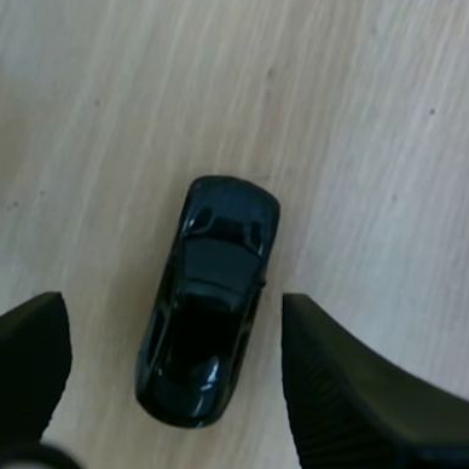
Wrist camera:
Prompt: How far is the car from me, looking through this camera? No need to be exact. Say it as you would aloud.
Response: twelve centimetres

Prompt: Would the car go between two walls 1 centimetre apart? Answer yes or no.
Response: no

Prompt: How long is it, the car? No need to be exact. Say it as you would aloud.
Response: seven centimetres

